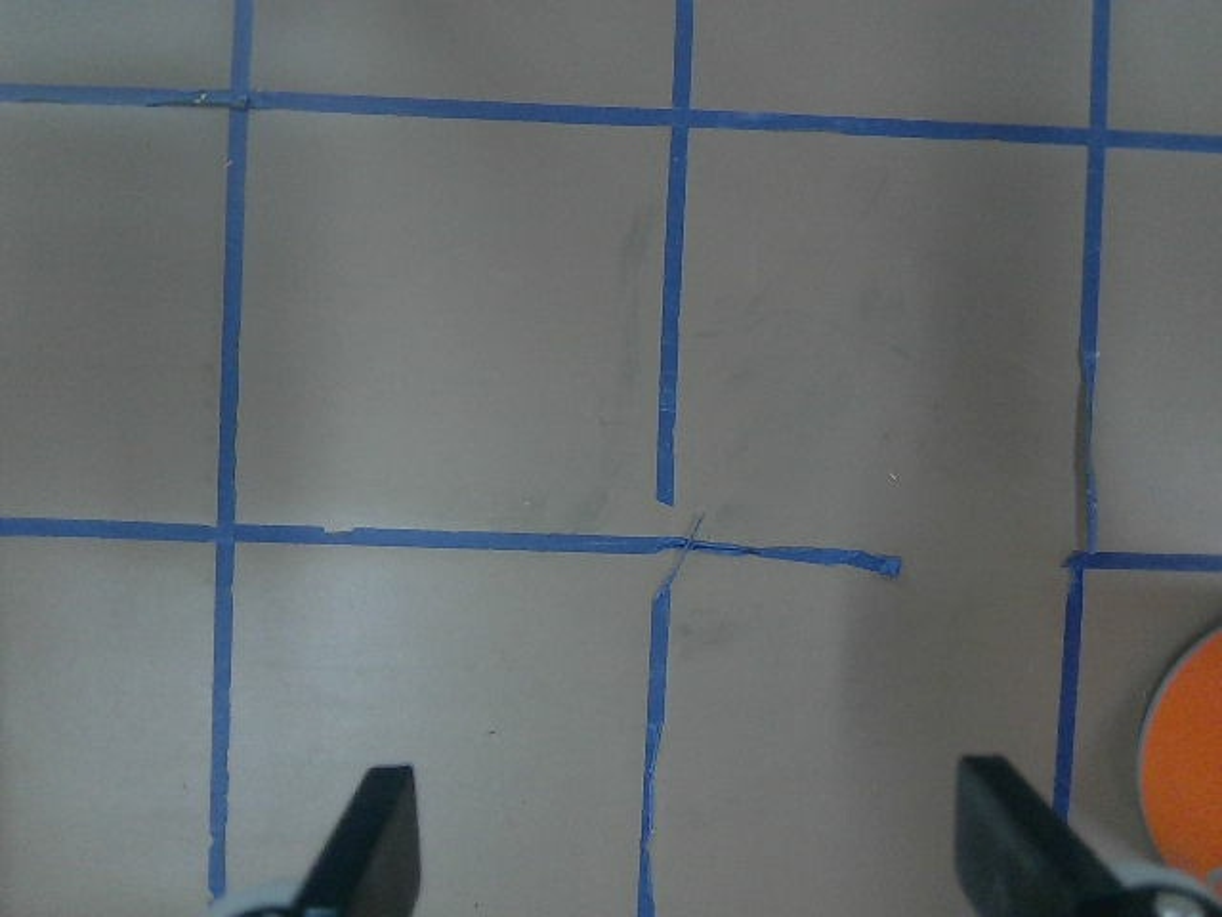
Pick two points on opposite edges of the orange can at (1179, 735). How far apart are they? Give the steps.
Actual size ≈ 11.5 cm
Edge pixels: (1179, 660), (1179, 868)
Apparent size = 868 − 660 = 208 px
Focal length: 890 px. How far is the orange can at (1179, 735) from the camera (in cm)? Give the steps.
Depth = focal length × actual size ÷ apparent size = 890 × 11.5 ÷ 208 = 49.2 cm
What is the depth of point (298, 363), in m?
0.490
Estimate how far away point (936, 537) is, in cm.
50.4
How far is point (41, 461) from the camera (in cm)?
48.8
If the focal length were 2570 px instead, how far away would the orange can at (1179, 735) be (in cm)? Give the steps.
Depth = focal length × actual size ÷ apparent size = 2570 × 11.5 ÷ 208 = 142.1 cm
